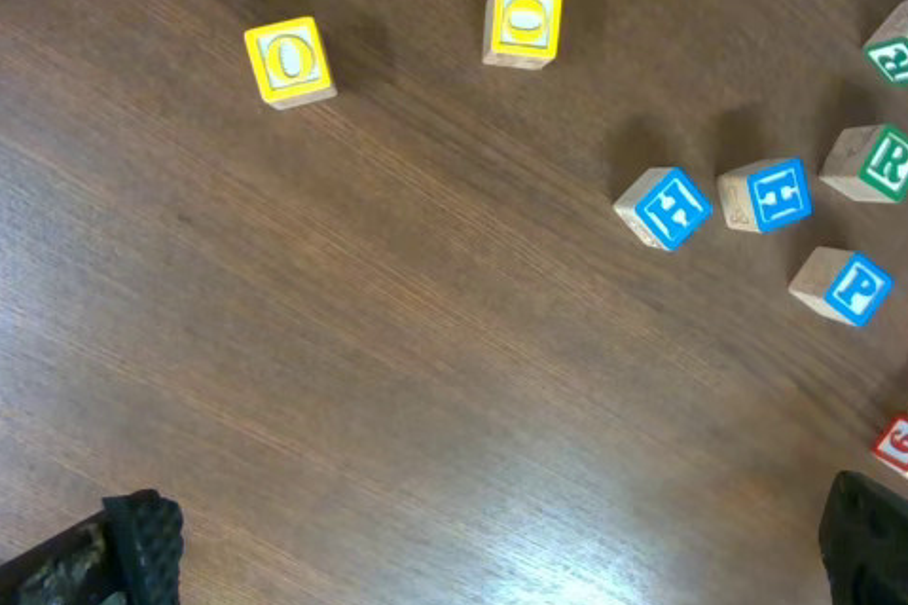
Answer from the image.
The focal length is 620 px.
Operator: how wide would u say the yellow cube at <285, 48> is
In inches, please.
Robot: 1.2 in
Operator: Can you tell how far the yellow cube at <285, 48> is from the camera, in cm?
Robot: 26.2 cm
